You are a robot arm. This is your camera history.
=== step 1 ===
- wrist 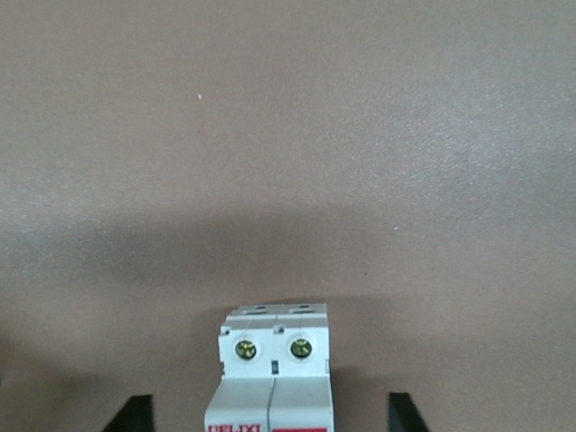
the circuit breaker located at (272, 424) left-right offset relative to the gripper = 0.3 cm right.
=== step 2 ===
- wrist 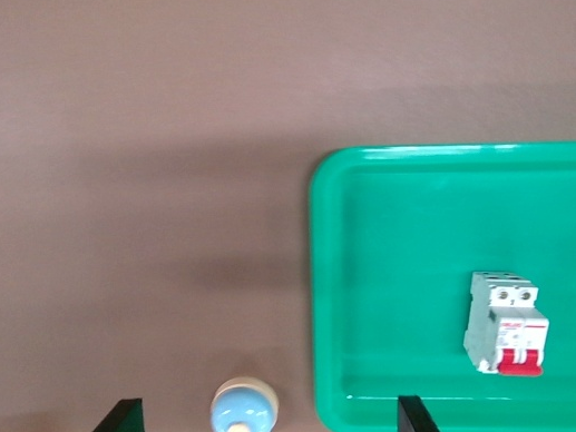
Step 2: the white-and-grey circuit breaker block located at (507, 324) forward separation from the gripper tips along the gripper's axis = 15.9 cm.
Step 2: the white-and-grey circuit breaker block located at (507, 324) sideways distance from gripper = 17.1 cm right.
